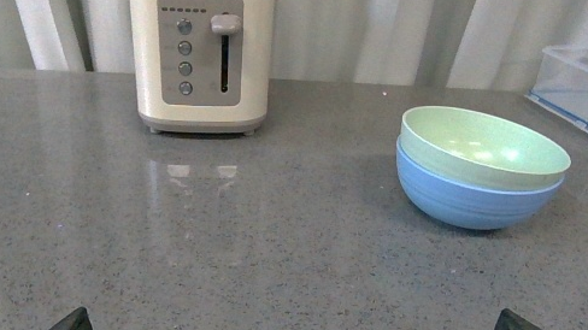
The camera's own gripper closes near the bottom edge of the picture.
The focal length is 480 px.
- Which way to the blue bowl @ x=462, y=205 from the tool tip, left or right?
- Right.
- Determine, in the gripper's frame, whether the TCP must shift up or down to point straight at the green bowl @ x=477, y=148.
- Down.
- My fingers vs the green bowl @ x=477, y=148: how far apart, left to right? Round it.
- 22 cm to the right.
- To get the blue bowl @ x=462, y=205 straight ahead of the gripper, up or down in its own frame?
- Down.
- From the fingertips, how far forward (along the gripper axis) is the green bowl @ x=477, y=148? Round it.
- 36 cm.
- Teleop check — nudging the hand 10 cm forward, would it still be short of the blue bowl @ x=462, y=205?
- Yes.
